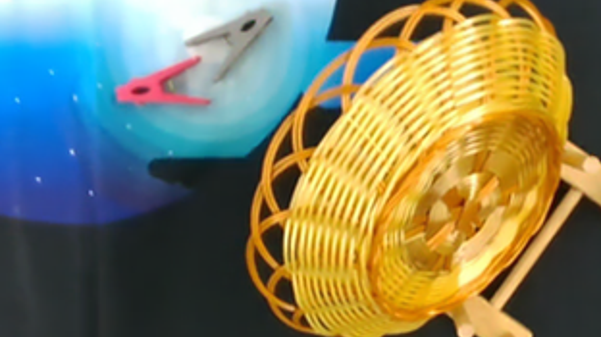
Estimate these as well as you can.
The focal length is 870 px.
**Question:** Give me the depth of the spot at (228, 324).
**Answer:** 585 millimeters

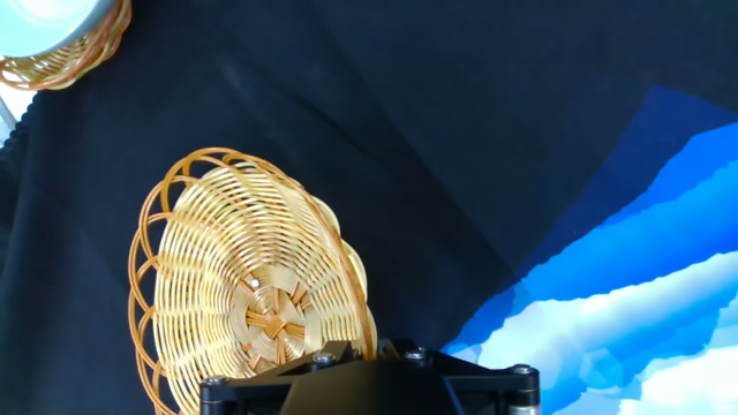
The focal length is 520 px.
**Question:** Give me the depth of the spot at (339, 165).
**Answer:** 343 millimeters

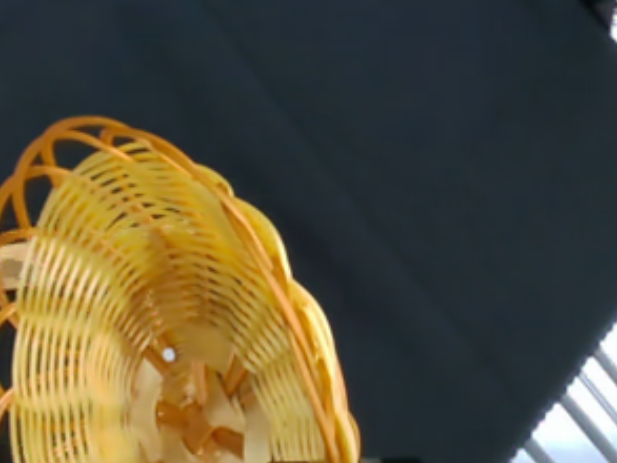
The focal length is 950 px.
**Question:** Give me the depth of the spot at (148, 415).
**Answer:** 275 millimeters

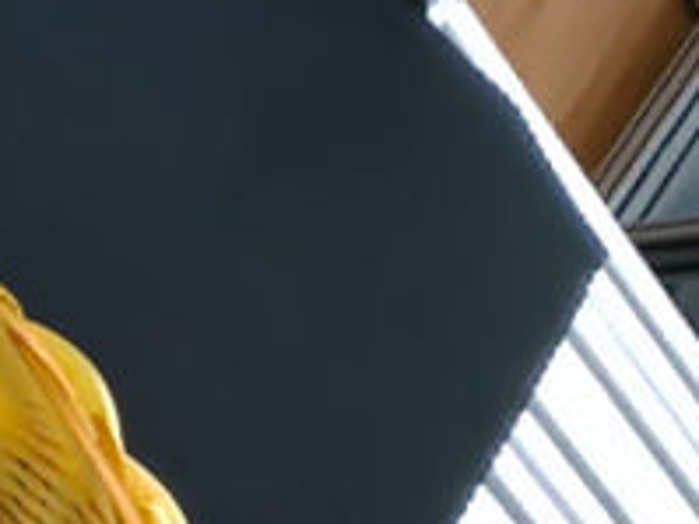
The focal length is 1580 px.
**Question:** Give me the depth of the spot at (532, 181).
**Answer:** 698 millimeters

